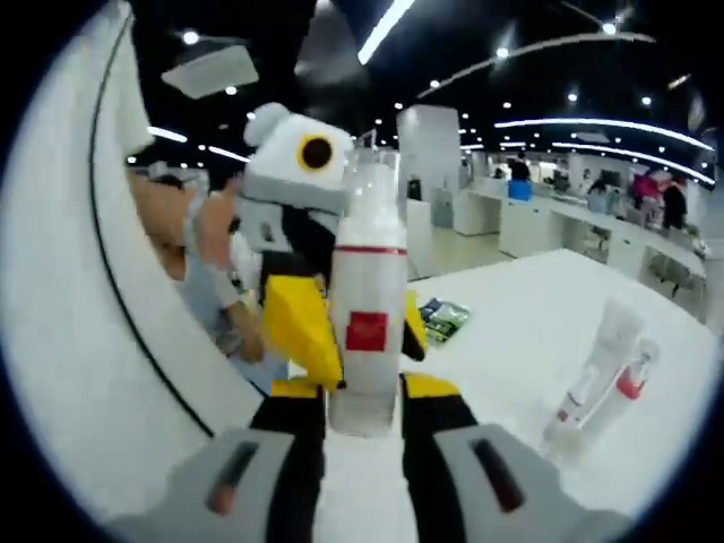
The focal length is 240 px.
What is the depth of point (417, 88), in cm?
338.7
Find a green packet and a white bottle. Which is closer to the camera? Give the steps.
Green packet: pixel (440, 318), depth: about 48.4 cm
White bottle: pixel (367, 328), depth: about 8.5 cm
Depths: 8.5 < 48.4
Closer: white bottle
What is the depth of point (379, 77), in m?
2.987
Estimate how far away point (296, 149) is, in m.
0.140
